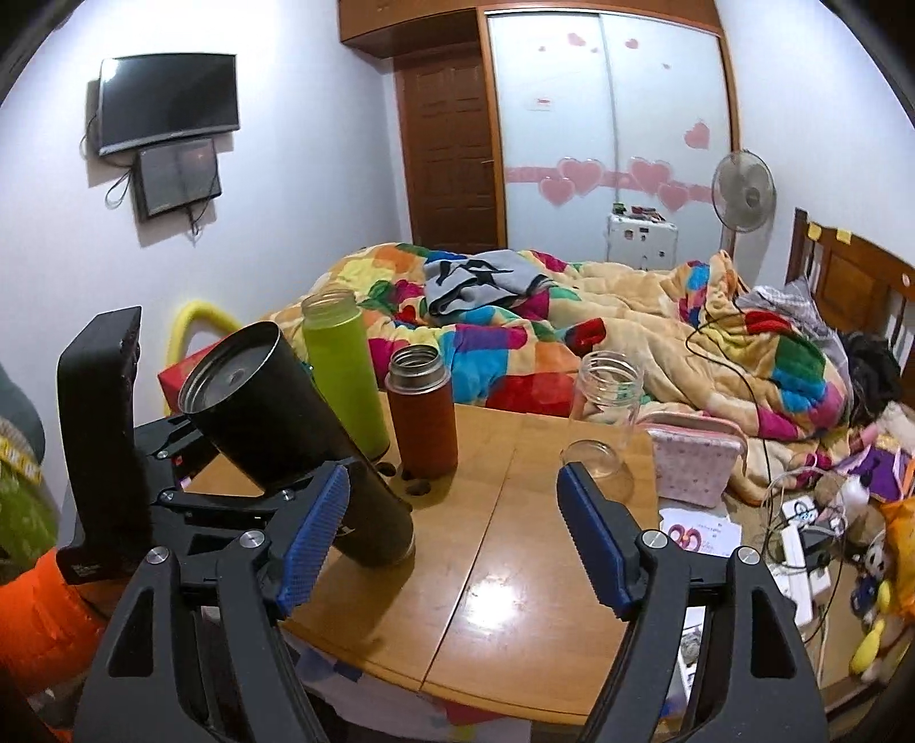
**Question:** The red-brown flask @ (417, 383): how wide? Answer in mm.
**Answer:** Around 58 millimetres across.

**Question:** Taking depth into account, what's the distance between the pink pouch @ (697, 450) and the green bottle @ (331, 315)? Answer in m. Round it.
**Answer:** About 0.51 metres, straight-line.

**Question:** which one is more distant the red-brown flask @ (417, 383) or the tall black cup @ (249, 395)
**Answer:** The red-brown flask, it's more distant.

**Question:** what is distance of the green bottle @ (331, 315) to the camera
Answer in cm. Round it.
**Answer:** The depth is 30 centimetres.

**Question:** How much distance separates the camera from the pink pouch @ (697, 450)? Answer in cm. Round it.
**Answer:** The camera is 42 centimetres from the pink pouch @ (697, 450).

